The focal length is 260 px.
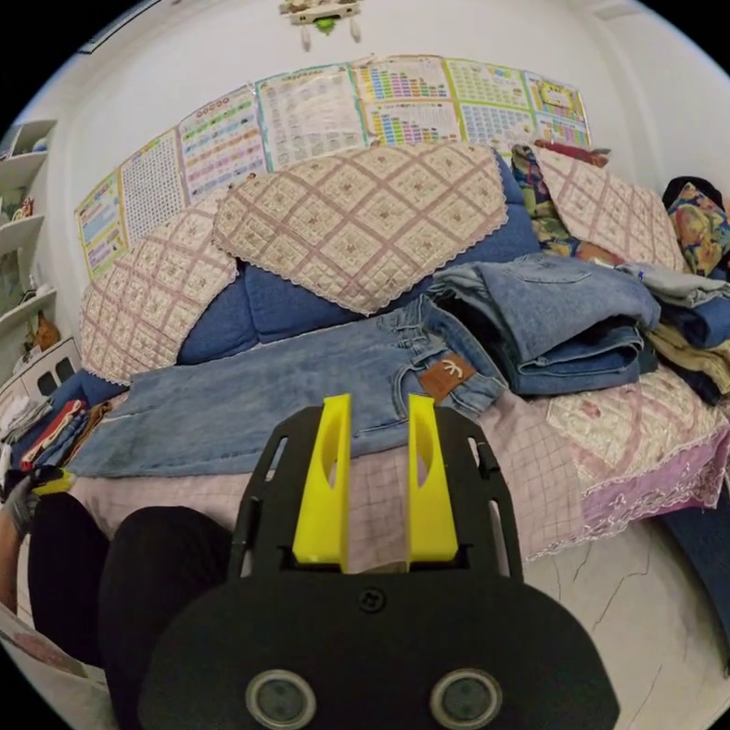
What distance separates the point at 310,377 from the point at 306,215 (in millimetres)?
601

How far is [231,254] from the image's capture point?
871mm

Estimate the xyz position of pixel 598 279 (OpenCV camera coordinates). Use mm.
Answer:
(393, -166, 325)

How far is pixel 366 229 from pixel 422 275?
0.754 ft

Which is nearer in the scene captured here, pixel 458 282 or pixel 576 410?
pixel 576 410

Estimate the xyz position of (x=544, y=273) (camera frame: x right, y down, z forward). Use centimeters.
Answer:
(33.7, -19.0, 41.6)

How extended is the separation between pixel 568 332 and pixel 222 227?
110.2 cm

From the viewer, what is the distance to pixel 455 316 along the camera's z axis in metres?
0.53

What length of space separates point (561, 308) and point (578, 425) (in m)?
0.18

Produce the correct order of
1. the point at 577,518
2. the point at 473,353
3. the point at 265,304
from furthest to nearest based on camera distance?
the point at 265,304, the point at 473,353, the point at 577,518

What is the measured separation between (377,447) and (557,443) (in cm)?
24.8

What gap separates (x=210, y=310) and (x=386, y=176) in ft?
2.47

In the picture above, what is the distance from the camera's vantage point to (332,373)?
0.51m

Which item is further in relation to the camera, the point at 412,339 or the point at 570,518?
the point at 412,339

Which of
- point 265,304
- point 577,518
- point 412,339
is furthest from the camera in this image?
point 265,304

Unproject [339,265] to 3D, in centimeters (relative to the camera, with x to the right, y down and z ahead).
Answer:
(-8.4, -30.9, 78.9)

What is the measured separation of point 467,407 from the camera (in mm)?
346

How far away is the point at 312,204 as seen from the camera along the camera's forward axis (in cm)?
79.3

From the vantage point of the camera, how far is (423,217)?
76.9cm

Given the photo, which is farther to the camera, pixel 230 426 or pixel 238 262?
pixel 238 262

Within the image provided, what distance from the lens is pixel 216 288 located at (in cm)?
84.6

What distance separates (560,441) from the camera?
0.28 meters

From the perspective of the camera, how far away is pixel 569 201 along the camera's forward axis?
748 millimetres
